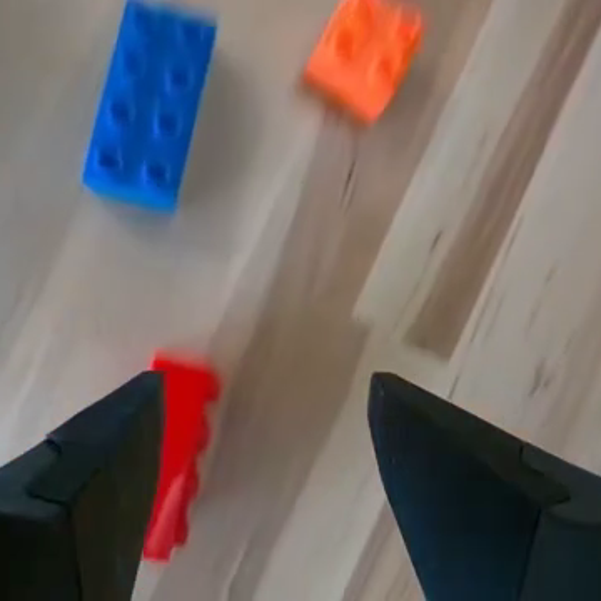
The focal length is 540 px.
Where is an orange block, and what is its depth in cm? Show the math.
Location: (364, 59)
Opposite edges: (323, 31), (404, 74)
Apparent size = sqrt((404 - 323)^2 + (74 - 31)^2) = 92 px
Real size ≈ 3.1 cm
Depth = focal length * real size / apparent size = 540 * 3.1 / 92 = 18.2 cm
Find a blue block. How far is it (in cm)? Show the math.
Location: (151, 102)
Opposite edges: (100, 93), (195, 117)
Apparent size = sqrt((195 - 100)^2 + (117 - 93)^2) = 98 px
Real size ≈ 3.1 cm
Depth = focal length * real size / apparent size = 540 * 3.1 / 98 = 17.1 cm
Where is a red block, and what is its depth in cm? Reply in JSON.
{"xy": [177, 451], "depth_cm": 17.3}
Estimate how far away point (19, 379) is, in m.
0.193
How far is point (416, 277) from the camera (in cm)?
20.6
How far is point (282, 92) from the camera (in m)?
0.200
